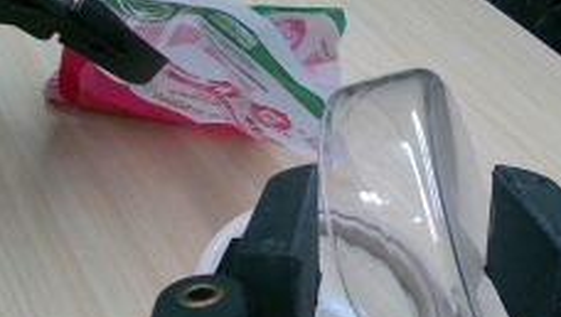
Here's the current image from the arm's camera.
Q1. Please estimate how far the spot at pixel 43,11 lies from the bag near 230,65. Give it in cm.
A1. 7.3 centimeters.

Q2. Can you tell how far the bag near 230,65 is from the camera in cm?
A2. 24.4 centimeters.

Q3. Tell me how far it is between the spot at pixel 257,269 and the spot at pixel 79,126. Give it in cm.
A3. 26.6 centimeters.

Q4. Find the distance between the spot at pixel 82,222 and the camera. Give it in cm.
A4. 26.9 centimeters.

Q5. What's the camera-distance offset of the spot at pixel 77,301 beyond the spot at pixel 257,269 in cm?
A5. 16.7 centimeters.

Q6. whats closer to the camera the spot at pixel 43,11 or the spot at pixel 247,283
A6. The spot at pixel 247,283.

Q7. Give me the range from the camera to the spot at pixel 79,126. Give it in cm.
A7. 31.5 centimeters.

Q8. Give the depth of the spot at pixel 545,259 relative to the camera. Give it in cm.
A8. 7.3 centimeters.

